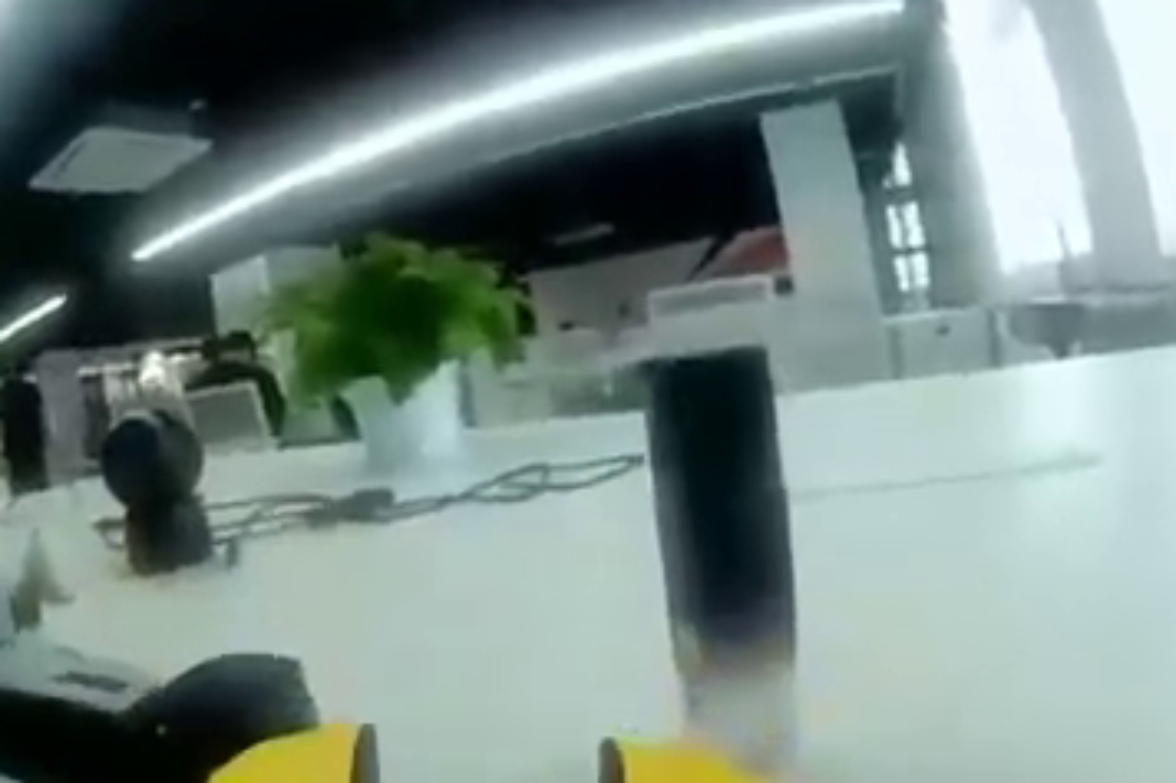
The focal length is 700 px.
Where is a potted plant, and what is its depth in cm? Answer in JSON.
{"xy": [378, 328], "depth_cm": 84.7}
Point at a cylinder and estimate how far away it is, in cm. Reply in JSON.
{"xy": [725, 530], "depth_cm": 17.3}
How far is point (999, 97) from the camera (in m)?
2.426
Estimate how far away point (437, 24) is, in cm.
301.5
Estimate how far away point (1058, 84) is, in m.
1.775
